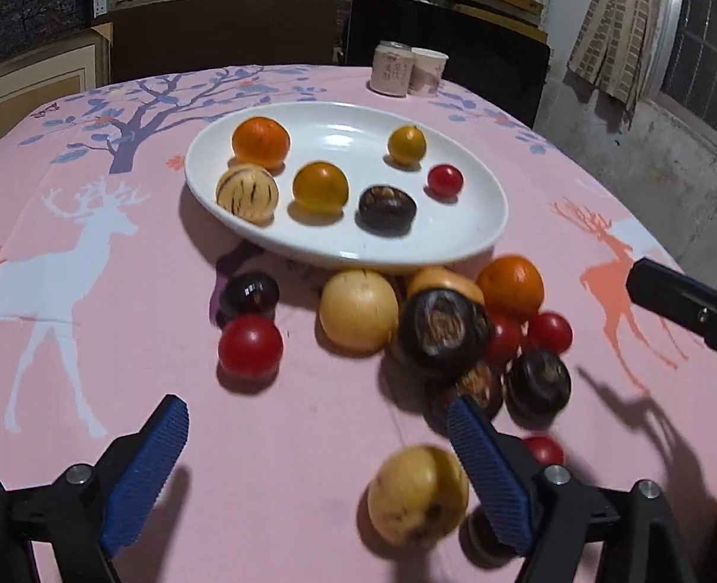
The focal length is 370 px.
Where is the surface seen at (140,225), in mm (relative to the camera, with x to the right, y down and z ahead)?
(-156, -50, 228)

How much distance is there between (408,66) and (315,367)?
0.54 metres

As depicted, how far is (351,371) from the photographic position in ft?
0.60

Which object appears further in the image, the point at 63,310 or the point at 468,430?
the point at 63,310

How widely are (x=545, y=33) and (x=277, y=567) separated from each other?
2.03 m

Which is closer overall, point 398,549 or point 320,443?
point 398,549

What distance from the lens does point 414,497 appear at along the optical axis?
0.11 metres

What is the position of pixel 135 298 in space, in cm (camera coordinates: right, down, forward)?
(-13.0, 0.3, 18.5)

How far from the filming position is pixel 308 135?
34.4 centimetres

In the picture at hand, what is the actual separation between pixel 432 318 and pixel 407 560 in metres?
0.11

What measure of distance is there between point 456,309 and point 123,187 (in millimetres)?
277

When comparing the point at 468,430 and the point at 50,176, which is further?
the point at 50,176

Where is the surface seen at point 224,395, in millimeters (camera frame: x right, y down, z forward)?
(-63, 49, 160)

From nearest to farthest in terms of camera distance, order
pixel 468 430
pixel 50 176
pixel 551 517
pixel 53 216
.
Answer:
pixel 551 517 → pixel 468 430 → pixel 53 216 → pixel 50 176

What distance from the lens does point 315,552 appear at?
11.8cm

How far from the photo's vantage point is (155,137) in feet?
1.07

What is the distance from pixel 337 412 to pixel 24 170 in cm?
40.6

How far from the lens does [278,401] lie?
0.16 metres

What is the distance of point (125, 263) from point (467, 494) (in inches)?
9.06

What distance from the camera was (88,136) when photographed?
31.9 centimetres

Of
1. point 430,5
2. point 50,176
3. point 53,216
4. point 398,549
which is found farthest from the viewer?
point 430,5

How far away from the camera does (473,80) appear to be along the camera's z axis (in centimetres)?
134.7

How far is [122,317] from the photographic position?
0.17 metres
